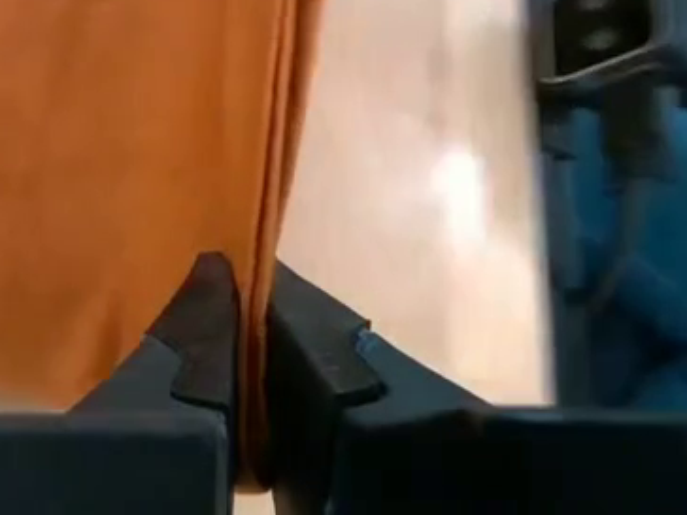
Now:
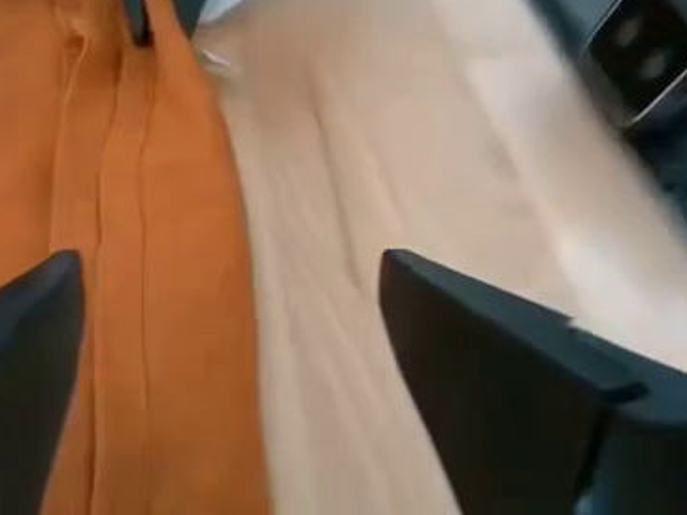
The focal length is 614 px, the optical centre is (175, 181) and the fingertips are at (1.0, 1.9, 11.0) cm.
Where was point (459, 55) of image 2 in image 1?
out of view
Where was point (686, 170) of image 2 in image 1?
[564, 138]
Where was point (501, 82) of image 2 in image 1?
out of view
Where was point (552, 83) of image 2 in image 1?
[503, 16]
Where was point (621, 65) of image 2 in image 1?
[572, 27]
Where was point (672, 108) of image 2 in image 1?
[590, 84]
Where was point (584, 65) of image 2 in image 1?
[538, 11]
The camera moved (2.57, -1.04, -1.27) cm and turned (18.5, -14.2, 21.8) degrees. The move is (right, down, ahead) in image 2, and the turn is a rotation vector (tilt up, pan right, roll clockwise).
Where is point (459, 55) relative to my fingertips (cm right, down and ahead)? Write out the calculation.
In image 1: out of view, so can't triangulate
Depth: about 27.6 cm
Right of the camera = (x - centre x) * depth / focal length = (459 - 175) * 27.6 / 614 = 12.8 cm
Down from the camera = (y - centre y) * depth / focal length = (55 - 181) * 27.6 / 614 = -5.7 cm
From the fingertips = (right, down, depth) - fingertips = (12.8, -5.7, 27.6) - (1.0, 1.9, 11.0) = (11.8, -7.6, 16.6) cm
Between the fingers? no
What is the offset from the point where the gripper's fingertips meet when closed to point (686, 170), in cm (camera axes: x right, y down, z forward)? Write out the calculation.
In image 1: (564, 138)
Lens distortion: small
Without the rotation = (564, 138) rotated by (-18.5, 14.2, -21.8) degrees = (796, 141)
Parallax in x = 796 - 686 = 110 px
Pixels from centre = 796 - 175 = 621 px
Depth = (focal length * move right - pixels from centre * move ahead) / parallax = (614 * 2.57 - 621 * (-1.27)) / 110 = (1577.98 - (-788.67)) / 110 = 2366.65 / 110 = 21.5 cm
Right of the camera: about 18.2 cm
Down from the camera: about -0.4 cm
From the fingertips = (right, down, depth) - fingertips = (18.2, -0.4, 21.5) - (1.0, 1.9, 11.0) = (17.2, -2.3, 10.5) cm
Between the fingers? no
